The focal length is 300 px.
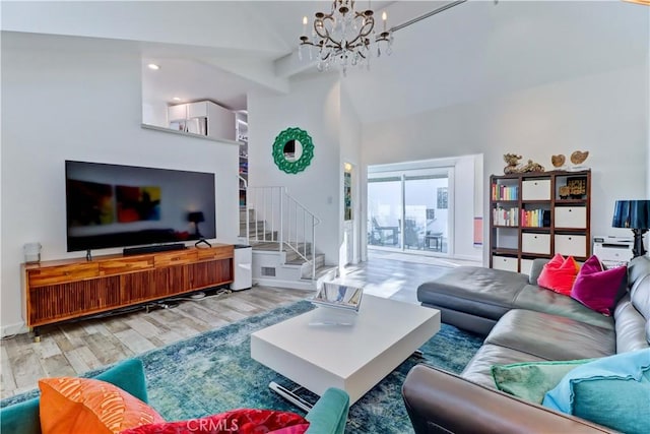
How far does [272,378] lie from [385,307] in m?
0.97

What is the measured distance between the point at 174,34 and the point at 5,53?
5.02 feet

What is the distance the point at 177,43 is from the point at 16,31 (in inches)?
53.4

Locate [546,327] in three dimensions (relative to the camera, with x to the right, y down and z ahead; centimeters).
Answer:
(139, 69, 186)

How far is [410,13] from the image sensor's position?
3871 millimetres

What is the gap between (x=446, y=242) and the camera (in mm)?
7074

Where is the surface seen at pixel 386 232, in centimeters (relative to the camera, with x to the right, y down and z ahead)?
(169, 42, 814)

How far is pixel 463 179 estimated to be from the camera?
22.2 ft

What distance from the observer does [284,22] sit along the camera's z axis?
4285mm

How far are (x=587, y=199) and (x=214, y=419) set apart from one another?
4.89 m

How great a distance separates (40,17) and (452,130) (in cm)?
537

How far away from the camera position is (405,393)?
100 centimetres

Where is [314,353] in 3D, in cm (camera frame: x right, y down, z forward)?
(-6, 76, 164)

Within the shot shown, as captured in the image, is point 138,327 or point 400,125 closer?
point 138,327

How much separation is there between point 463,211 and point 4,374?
7321mm

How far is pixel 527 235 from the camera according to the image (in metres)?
4.36

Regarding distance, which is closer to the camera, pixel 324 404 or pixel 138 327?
pixel 324 404

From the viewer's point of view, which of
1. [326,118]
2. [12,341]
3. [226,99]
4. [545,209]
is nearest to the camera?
[12,341]

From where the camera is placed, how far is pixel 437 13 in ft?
12.4

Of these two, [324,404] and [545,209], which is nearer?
[324,404]

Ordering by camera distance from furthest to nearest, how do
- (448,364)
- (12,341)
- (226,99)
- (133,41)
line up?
1. (226,99)
2. (133,41)
3. (12,341)
4. (448,364)

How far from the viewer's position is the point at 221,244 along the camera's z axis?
431 cm

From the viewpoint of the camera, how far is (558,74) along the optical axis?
409cm
